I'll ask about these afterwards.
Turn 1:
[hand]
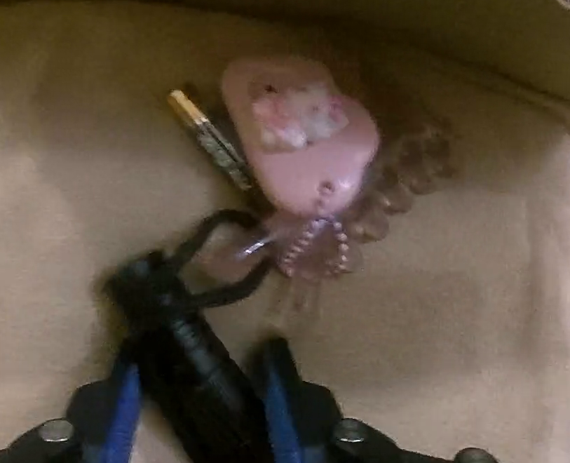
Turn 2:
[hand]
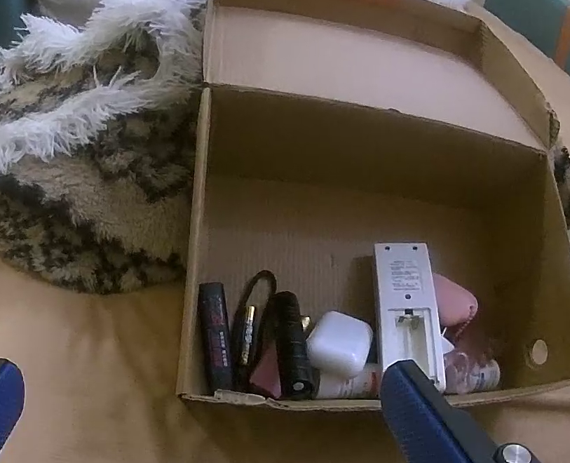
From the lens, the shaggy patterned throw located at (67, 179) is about 275 mm away.
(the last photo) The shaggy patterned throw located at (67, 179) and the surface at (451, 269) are 323 mm apart.
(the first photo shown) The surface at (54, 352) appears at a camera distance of 99 mm.
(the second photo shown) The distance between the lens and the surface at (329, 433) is 272 mm.
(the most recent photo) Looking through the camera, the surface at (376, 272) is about 324 mm away.
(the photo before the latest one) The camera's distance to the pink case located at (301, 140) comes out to 108 mm.
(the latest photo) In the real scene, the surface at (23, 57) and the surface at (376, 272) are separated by 359 mm, point to point.
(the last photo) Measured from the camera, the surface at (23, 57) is 319 mm away.
